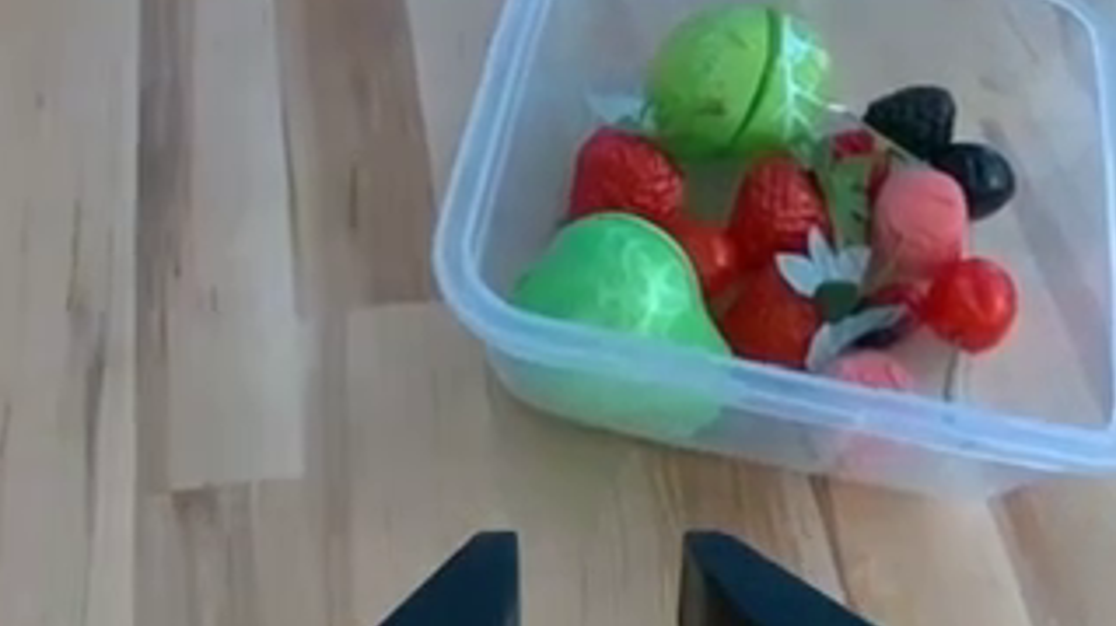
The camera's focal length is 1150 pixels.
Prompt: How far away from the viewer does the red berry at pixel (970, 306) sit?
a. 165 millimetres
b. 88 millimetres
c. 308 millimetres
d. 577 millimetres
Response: c.

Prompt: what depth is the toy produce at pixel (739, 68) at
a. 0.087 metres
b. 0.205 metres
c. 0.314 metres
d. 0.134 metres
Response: c.

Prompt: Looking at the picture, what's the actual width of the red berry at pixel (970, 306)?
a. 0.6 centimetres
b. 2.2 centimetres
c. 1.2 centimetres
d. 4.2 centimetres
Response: b.

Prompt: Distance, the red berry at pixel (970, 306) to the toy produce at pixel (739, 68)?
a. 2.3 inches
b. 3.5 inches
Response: b.

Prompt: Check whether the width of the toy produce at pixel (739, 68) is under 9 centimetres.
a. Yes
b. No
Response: a.

